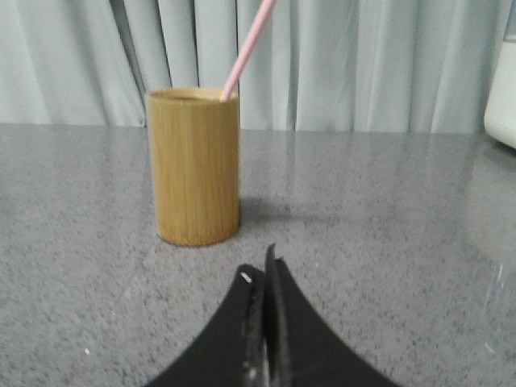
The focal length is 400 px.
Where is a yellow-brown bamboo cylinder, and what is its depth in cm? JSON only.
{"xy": [194, 164], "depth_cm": 33.4}
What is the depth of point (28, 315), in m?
0.278
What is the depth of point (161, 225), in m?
0.369
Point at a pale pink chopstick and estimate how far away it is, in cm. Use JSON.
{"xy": [246, 47], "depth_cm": 32.1}
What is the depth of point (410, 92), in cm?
72.2
